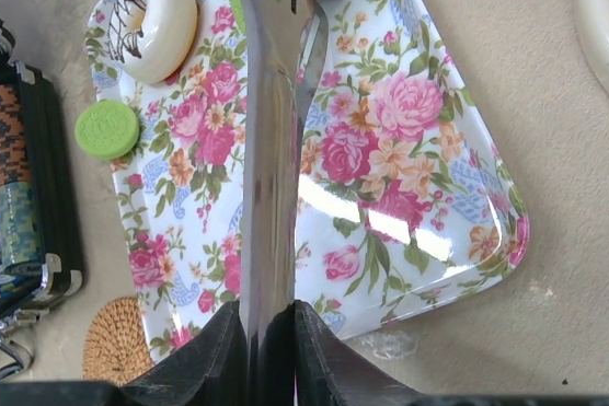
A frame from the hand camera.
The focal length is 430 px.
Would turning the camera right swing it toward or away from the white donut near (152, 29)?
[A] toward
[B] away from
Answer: B
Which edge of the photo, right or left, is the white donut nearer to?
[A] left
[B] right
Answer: A
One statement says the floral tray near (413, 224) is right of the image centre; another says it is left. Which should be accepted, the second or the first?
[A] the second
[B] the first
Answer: B
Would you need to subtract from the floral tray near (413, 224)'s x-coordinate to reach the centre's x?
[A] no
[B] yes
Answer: B
